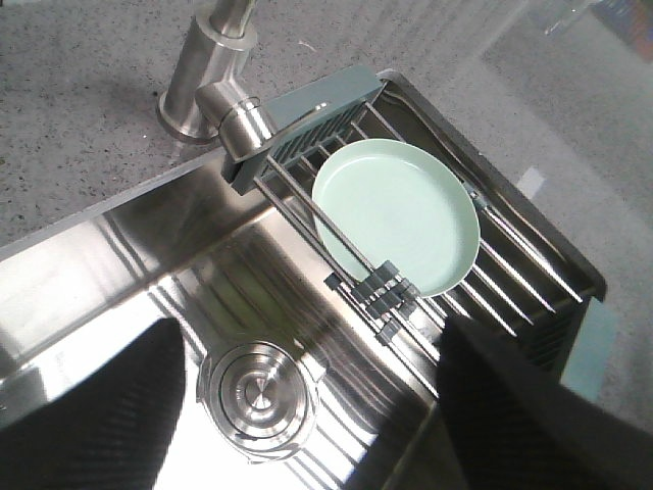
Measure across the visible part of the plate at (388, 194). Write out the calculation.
True size ≈ 18.4 cm
Endpoints: (342, 148), (466, 272)
Size in pixels = sqrt((466 - 342)^2 + (272 - 148)^2) = 175 px
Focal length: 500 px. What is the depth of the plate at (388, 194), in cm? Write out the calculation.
Distance = focal length * true size / size in pixels = 500 * 18.4 / 175 = 52.6 cm
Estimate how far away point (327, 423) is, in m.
0.550
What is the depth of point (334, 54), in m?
0.580
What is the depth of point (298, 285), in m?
0.617
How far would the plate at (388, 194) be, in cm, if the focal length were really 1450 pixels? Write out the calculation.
Distance = focal length * true size / size in pixels = 1450 * 18.4 / 175 = 152.5 cm
